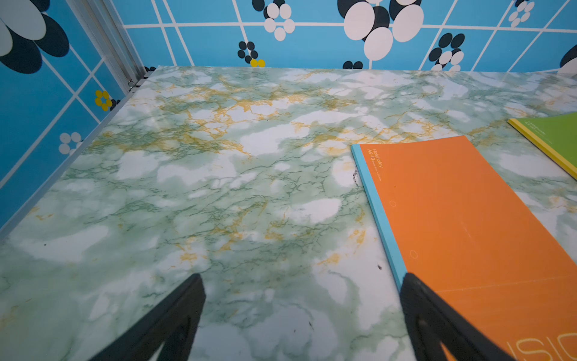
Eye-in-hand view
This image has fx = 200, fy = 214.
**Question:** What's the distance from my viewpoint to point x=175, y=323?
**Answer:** The depth of point x=175, y=323 is 0.078 m.

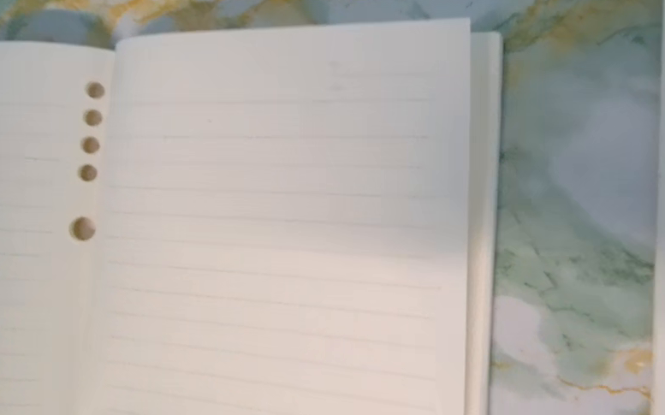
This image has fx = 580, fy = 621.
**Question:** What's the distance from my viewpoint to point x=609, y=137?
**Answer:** The depth of point x=609, y=137 is 0.153 m.

